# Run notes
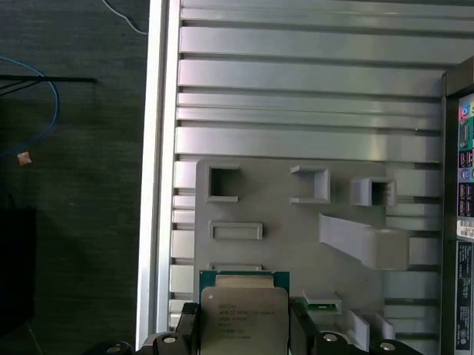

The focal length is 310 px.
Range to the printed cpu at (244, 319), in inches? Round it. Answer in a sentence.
The printed cpu at (244, 319) sits about 5 inches away.
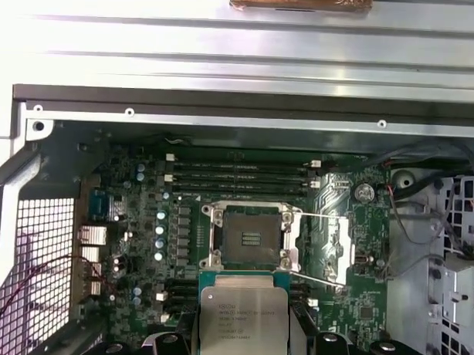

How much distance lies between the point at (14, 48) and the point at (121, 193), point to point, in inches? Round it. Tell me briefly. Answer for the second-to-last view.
Straight line: 28 inches.
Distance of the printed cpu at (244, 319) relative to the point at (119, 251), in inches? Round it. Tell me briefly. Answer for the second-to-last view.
45 inches or so.
